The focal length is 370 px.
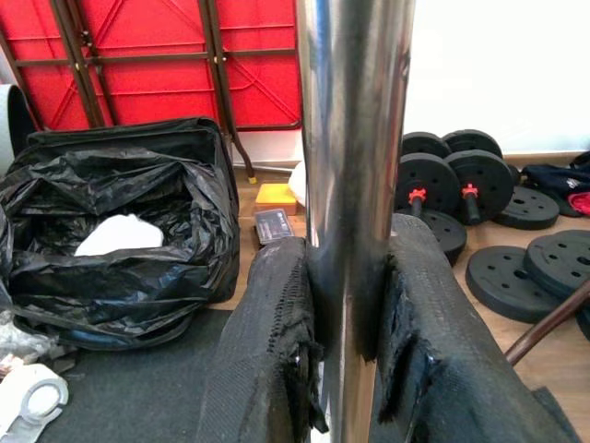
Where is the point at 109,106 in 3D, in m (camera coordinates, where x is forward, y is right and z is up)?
(1.110, -0.553, 0.331)

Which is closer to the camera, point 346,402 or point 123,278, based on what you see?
point 346,402

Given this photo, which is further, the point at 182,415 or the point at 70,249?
the point at 70,249

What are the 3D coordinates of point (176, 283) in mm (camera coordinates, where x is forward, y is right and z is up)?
(640, -203, -112)

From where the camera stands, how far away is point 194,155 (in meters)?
0.880

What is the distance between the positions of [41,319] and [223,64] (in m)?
0.720

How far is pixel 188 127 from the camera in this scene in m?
0.868

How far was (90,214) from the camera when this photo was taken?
2.801 ft

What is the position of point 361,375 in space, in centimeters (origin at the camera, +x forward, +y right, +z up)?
(9.0, 1.6, -3.7)

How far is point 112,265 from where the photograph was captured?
0.626 metres

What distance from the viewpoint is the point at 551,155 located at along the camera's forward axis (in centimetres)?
122.0

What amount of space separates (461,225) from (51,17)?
1.192 meters

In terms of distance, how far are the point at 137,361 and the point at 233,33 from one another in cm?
82.7

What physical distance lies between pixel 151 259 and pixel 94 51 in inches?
29.04

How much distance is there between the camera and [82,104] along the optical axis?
3.451 ft

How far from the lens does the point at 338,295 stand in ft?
0.248

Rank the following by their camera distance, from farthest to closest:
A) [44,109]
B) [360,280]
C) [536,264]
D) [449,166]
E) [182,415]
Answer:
[44,109] > [449,166] > [536,264] > [182,415] > [360,280]

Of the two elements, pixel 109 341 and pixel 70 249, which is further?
pixel 70 249

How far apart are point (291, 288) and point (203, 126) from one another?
855 mm

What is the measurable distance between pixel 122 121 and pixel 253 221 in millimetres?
511

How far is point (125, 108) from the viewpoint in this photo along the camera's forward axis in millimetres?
1118

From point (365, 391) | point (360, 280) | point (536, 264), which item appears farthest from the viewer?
point (536, 264)

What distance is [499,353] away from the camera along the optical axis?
0.068 metres
